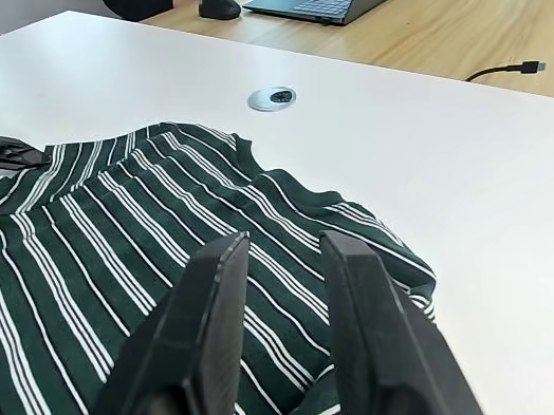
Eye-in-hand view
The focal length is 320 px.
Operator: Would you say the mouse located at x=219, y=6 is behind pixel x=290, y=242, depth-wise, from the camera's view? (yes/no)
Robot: yes
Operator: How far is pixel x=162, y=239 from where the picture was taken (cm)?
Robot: It's roughly 24.4 centimetres from the lens.
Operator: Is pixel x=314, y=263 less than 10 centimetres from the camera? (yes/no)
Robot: no
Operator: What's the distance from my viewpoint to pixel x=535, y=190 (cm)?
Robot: Around 24.7 centimetres.
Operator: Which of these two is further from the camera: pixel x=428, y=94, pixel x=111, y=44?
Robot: Pixel x=111, y=44, by depth.
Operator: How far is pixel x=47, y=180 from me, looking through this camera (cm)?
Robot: The camera is 30.6 centimetres from pixel x=47, y=180.
